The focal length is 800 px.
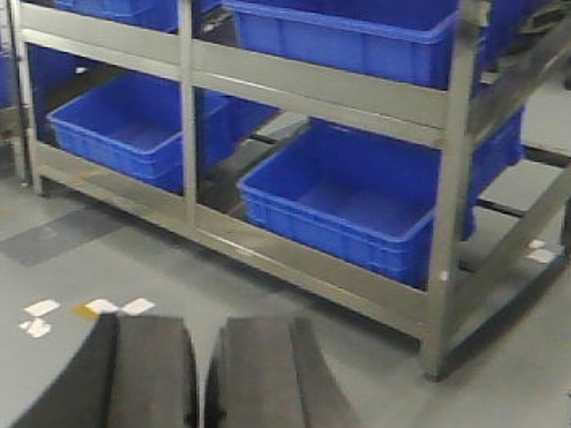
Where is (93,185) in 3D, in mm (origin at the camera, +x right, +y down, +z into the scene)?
(-500, -73, 2053)

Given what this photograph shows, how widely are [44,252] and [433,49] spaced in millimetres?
1086

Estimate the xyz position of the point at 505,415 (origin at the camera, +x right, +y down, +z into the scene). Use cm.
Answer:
(39.0, 36.4, 153.9)

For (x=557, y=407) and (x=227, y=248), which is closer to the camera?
(x=557, y=407)

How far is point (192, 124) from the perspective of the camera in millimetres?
1766

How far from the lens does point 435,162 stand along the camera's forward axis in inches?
71.25

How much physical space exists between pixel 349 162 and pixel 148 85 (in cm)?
64.8

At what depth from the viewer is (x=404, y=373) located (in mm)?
1628

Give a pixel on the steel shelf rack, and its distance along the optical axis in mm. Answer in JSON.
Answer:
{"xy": [326, 85], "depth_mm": 1515}

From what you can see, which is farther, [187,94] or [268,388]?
[187,94]

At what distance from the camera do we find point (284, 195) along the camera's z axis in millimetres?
1862

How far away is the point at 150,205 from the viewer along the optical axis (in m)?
1.938

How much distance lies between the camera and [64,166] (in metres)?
2.101

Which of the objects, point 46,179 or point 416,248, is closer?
point 416,248

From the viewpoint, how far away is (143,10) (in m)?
1.783

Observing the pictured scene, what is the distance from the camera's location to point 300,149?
1885 millimetres

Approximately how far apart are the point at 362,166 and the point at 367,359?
484 millimetres

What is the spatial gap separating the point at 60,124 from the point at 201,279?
0.571 m
